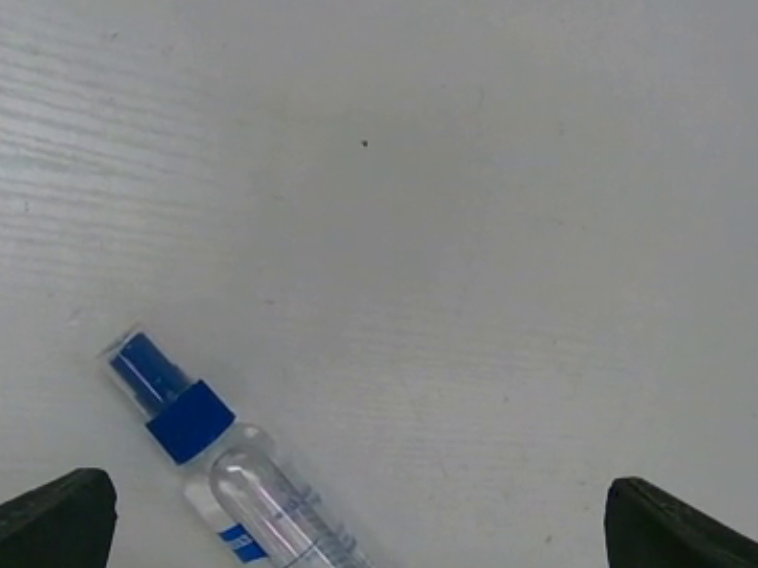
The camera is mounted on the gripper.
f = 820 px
Taken left-right from the claw, the blue cap is located 5.3 centimetres to the left.
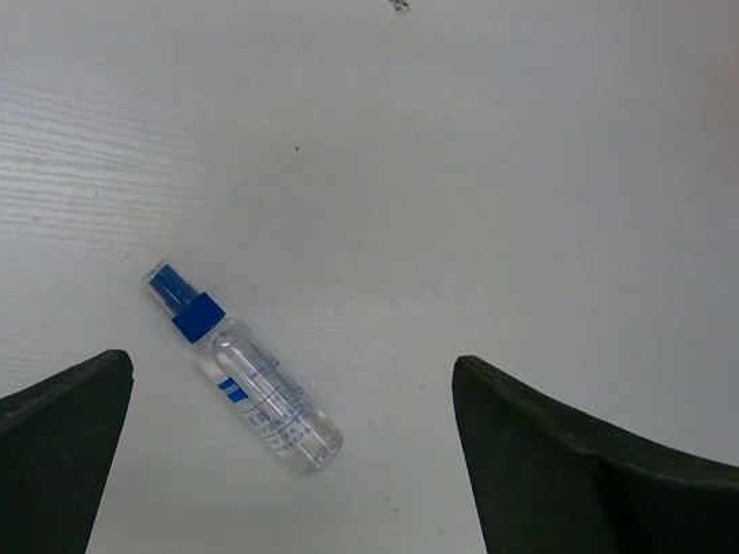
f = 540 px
Taken left-right from the claw, the blue cap is located 4.9 centimetres to the left.
